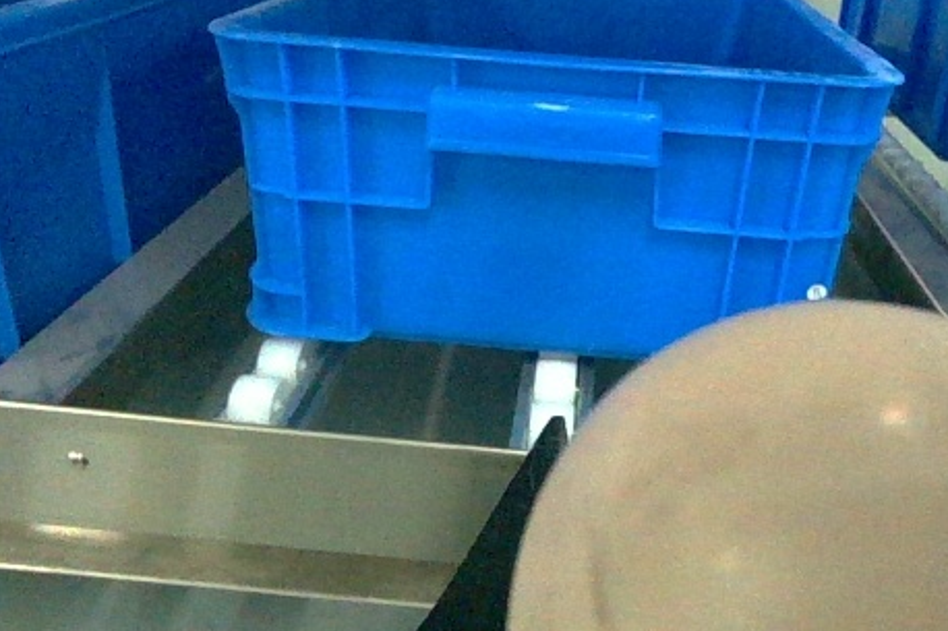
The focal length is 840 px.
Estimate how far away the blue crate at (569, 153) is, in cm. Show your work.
True size ~ 29.0 cm
Opposite edges: (245, 135), (859, 170)
Apparent size = sqrt((859 - 245)**2 + (170 - 135)**2) = 615 px
Distance = focal length * true size / apparent size = 840 * 29.0 / 615 = 39.6 cm
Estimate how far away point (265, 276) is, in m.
0.43
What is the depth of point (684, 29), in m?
0.79
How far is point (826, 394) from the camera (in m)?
0.08
